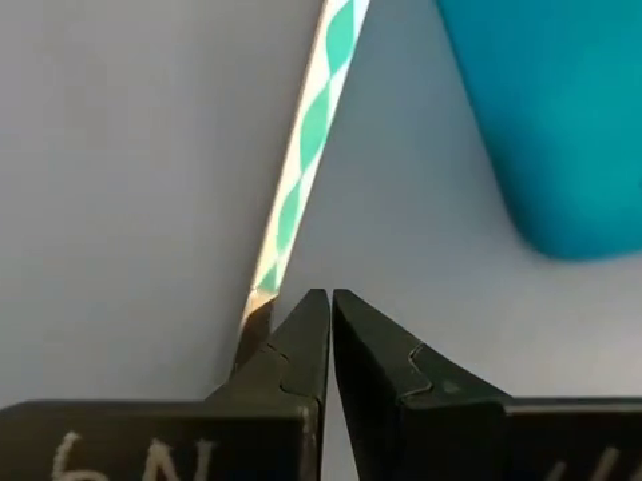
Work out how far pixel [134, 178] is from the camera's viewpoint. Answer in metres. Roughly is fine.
about 0.13 metres
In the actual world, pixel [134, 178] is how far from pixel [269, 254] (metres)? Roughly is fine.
about 0.05 metres
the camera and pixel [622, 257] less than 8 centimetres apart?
no
